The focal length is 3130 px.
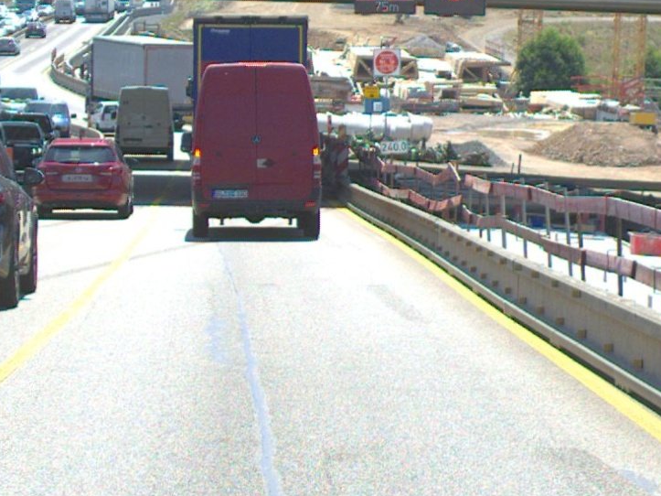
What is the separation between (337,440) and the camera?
15992 mm

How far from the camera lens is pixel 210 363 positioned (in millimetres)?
21217

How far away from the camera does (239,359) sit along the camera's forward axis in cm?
2188

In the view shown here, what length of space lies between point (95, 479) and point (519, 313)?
45.6ft

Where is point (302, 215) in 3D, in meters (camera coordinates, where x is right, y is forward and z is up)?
(-0.42, 46.31, 0.48)

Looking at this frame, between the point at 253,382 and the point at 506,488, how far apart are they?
582 cm

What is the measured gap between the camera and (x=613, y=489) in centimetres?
1394

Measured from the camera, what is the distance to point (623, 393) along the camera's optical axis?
1908 cm

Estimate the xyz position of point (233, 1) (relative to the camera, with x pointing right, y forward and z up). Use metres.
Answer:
(-2.16, 69.54, 5.44)

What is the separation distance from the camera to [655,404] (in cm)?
1827

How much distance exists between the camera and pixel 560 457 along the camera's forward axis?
604 inches

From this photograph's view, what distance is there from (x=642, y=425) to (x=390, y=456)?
90.9 inches

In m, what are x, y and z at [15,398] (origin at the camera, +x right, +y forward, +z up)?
(-1.86, 18.44, -0.88)

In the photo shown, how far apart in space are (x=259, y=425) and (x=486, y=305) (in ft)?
39.5

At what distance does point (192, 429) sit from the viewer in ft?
54.7

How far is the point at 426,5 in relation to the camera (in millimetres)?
67872
